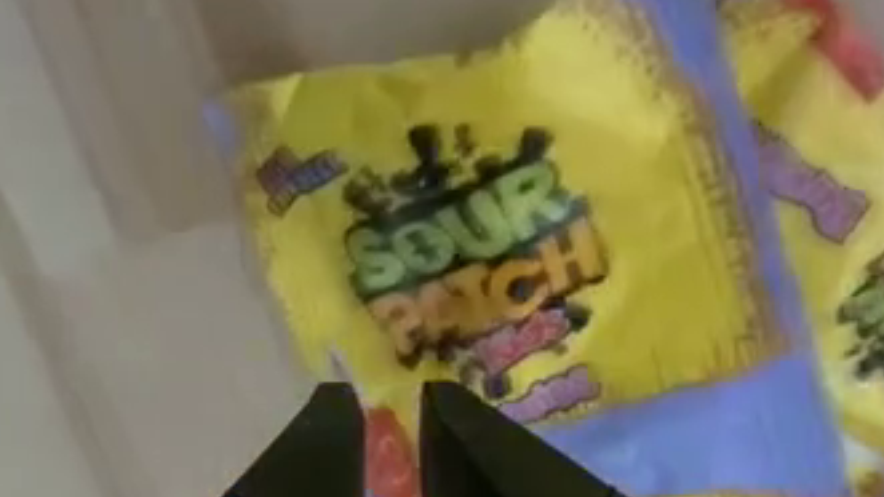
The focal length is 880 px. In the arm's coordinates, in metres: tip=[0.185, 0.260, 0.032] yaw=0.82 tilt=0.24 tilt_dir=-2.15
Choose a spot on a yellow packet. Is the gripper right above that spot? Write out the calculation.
Yellow packet: at (626, 313)
Where the gripper would land: (437, 340)
Error right in the picture ~ 0.026 m
Error up in the picture ~ 0.008 m
Picture right, in the arm's axes = (cos(yaw), sin(yaw)) = (cos(0.82), sin(0.82)) = (0.682, 0.731)
Picture up, in the arm's axes = (-sin(yaw), cos(yaw)) = (-0.731, 0.682)
Move = error right * picture right + error up * picture up = 0.026 * (0.682, 0.731) + 0.008 * (-0.731, 0.682) = (0.012, 0.024) m
Target = tip + move = (0.185, 0.260) + (0.012, 0.024) = (0.197, 0.284) m
Distance to move = sqrt(0.012**2 + 0.024**2) = 0.027 m
Lined up (within 0.02 m)? 0.027 >= 0.02, so no
